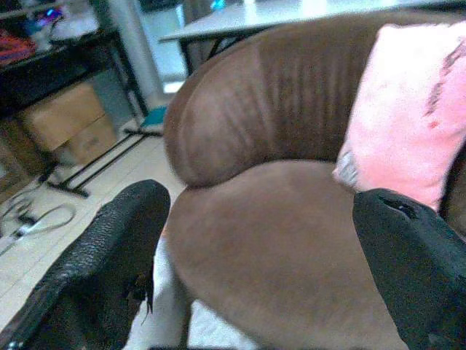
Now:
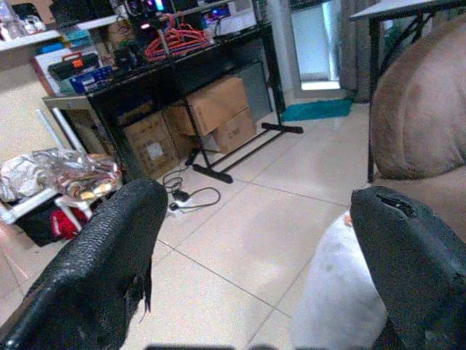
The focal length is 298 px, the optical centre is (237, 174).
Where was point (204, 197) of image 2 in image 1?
[55, 218]
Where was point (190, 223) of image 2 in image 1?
[38, 248]
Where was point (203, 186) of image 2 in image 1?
[56, 205]
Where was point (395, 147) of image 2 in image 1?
[182, 165]
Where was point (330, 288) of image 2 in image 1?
hidden
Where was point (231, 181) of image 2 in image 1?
[86, 195]
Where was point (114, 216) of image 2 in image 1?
on the gripper
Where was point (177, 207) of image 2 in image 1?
[23, 233]
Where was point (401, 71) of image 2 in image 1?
[180, 98]
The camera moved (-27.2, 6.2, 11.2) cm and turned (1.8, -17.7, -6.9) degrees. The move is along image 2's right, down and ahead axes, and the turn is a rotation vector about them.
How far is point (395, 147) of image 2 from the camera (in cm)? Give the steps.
Same point in image 1: (182, 165)
Lens distortion: small
Without the rotation = (182, 165) rotated by (-1.8, 17.7, 6.9) degrees = (276, 174)
Parallax in x = 276 − 395 = -119 px
Pixels from centre = 276 − 237 = 39 px
Depth = (focal length × move right − pixels from centre × move ahead) ÷ parallax = (298 × (-27.2) − 39 × 11.2) ÷ (-119) = (-8105.6 − 436.8) ÷ (-119) = -8542.4 ÷ (-119) = 71.8 cm
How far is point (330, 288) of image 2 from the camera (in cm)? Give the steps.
Same point in image 1: hidden, so can't triangulate
Depth by eye ≈ 64.1 cm
